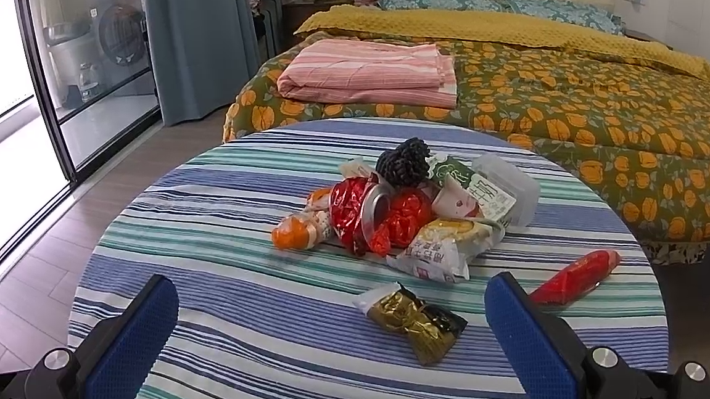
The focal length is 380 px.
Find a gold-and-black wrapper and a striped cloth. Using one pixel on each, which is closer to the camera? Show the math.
Gold-and-black wrapper: at (433, 329), depth ~ 28.0 cm
Striped cloth: at (334, 70), depth ~ 71.9 cm
Comparison: 28.0 < 71.9
Answer: gold-and-black wrapper
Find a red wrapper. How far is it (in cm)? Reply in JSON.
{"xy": [584, 274], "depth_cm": 30.5}
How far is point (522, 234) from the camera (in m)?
0.397
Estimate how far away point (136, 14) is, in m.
2.094
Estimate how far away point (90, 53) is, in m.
2.193
